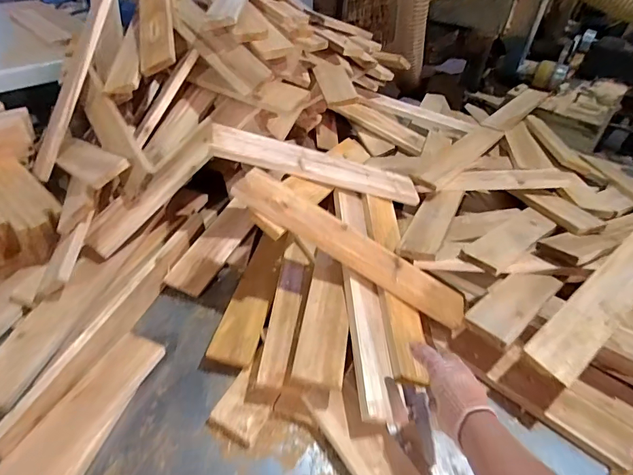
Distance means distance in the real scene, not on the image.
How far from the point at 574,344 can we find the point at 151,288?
0.784 meters

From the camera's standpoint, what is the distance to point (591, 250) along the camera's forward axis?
86.4 centimetres

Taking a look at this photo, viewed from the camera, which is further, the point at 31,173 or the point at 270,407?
the point at 31,173

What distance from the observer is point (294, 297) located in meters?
0.765

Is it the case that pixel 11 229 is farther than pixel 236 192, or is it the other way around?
pixel 11 229

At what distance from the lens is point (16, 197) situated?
0.830 m

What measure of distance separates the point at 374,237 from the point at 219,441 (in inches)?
18.87

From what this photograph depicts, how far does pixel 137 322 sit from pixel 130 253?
0.481 ft

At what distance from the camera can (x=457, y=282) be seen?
0.833 metres

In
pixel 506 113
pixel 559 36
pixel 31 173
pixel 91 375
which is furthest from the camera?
pixel 559 36

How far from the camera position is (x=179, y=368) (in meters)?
0.705

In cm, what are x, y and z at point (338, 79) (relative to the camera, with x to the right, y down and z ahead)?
(5.9, -43.1, 107.7)

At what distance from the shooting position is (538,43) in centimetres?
224.2

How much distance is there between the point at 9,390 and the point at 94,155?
504 mm

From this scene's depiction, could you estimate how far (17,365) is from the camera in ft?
1.978

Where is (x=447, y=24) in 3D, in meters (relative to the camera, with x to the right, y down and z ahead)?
(0.640, -1.046, 1.963)

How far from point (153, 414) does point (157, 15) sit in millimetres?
931

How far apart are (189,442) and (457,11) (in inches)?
78.62

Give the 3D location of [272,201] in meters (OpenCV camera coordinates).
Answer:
(-0.080, -0.064, 0.704)

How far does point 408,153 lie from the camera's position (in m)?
1.282

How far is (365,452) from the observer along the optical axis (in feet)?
1.953

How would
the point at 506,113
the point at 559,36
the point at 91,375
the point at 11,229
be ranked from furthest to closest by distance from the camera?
1. the point at 559,36
2. the point at 506,113
3. the point at 11,229
4. the point at 91,375
